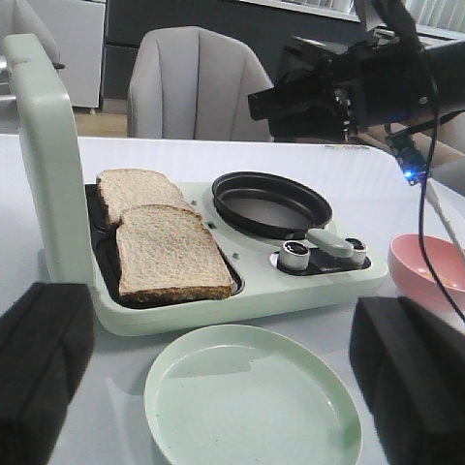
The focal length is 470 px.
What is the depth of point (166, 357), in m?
0.427
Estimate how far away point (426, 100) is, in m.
0.374
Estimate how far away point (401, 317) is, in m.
0.096
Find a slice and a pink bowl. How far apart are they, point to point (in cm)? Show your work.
Slice: pixel (171, 262), depth ≈ 46.6 cm
Pink bowl: pixel (413, 278), depth ≈ 57.5 cm
Offset in the image plane ≈ 28.0 cm
Depth offset = 57.5 − 46.6 = 10.9 cm
Straight-line distance = √(offset in the image plane² + depth offset²) = √(28.0² + 10.9²) = 30.0 cm
